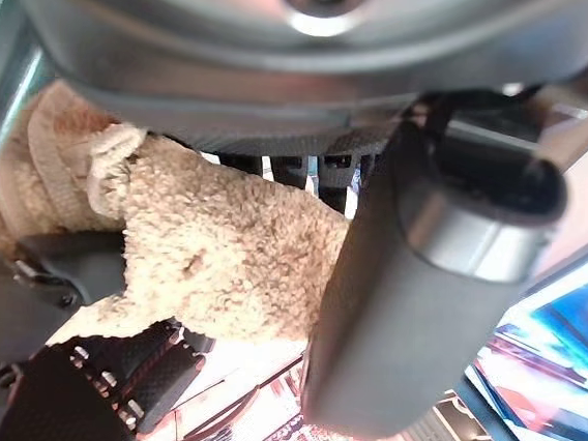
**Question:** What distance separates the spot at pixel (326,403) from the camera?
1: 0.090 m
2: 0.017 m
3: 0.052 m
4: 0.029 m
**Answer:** 1

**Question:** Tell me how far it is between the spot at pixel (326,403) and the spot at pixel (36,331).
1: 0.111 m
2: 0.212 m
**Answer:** 1

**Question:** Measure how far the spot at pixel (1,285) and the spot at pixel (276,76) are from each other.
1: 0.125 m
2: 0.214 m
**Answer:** 1

